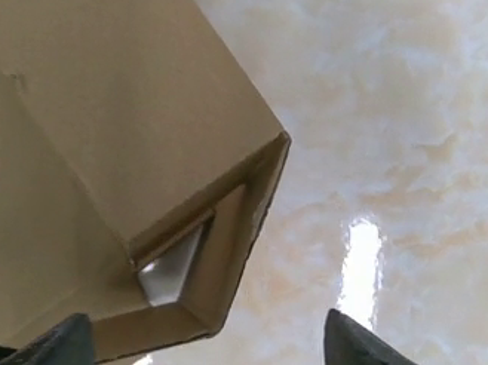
Question: Is 20 cm more than the distance from the fingertips to the cardboard seen at (2, 110)? (yes/no)
Answer: No.

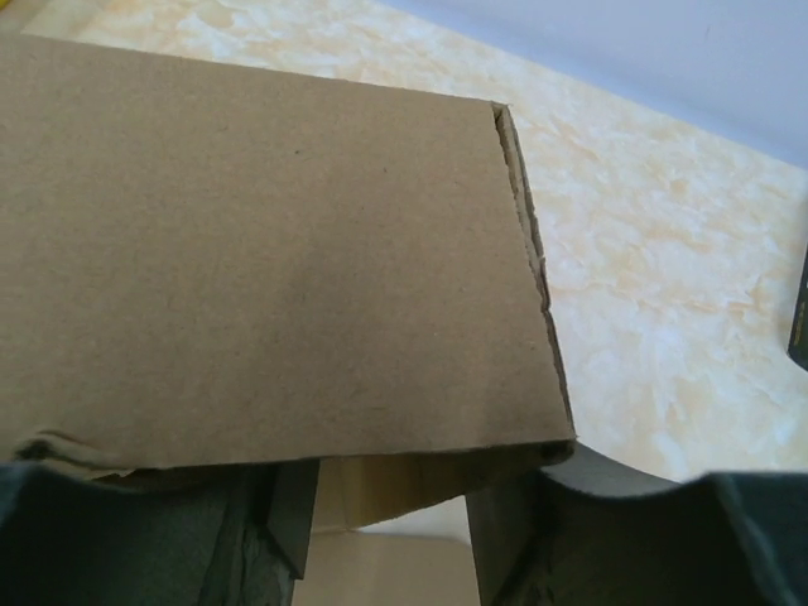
Question: Is 20 cm more than the distance from the fingertips to the box seen at (265, 265)? (yes/no)
Answer: Yes.

